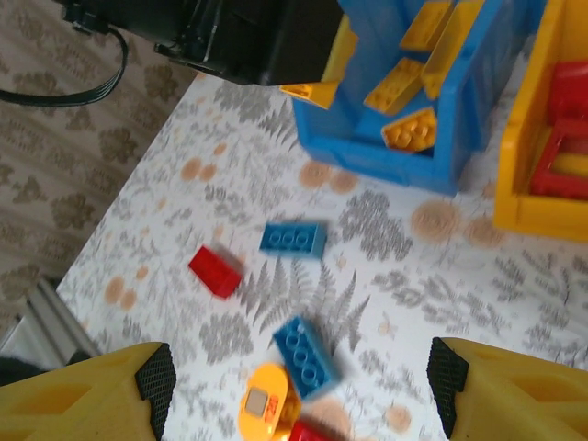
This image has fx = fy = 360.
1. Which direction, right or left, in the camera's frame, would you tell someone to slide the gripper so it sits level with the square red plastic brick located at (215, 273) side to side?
left
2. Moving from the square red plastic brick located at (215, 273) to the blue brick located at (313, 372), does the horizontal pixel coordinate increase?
yes
